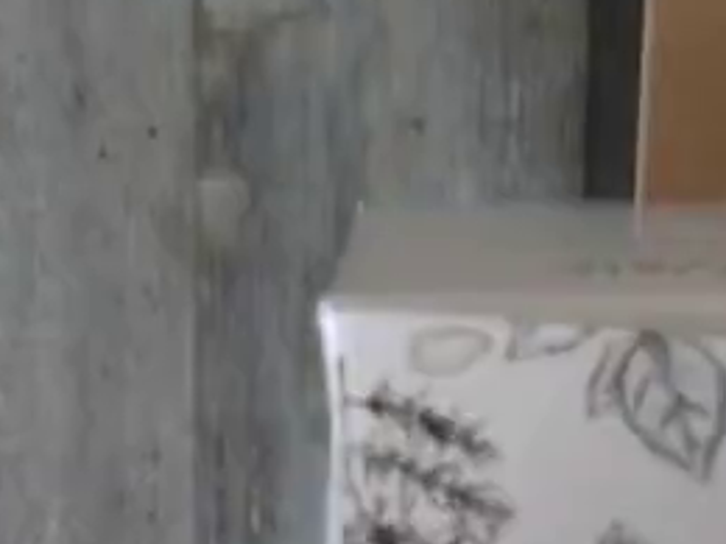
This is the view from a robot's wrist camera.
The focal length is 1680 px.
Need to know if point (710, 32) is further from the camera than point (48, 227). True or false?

False

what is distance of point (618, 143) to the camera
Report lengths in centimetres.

41.1

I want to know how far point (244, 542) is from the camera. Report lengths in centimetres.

41.9

